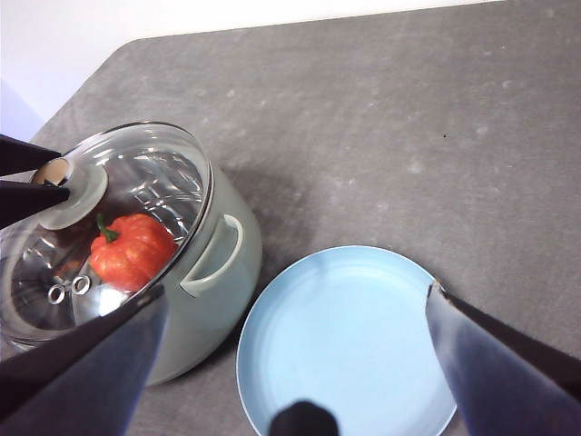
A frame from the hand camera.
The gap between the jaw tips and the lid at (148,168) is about 386 mm.
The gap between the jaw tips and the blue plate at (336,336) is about 270 mm.
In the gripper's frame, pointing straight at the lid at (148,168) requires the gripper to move down.
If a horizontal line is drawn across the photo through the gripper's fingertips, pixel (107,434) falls below it.
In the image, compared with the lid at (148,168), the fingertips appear lower.
